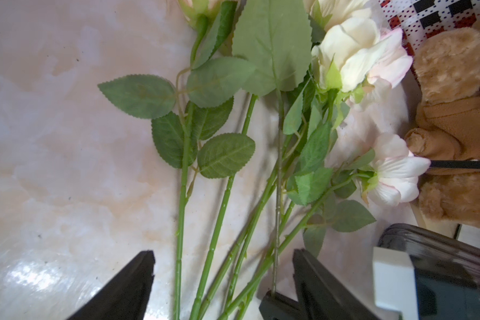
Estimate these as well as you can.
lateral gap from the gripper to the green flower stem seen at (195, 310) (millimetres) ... 23 to the left
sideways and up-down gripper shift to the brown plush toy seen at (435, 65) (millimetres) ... 285 to the right; 80 up
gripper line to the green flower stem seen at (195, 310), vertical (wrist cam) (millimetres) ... 90 down
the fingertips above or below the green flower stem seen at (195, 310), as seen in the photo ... above
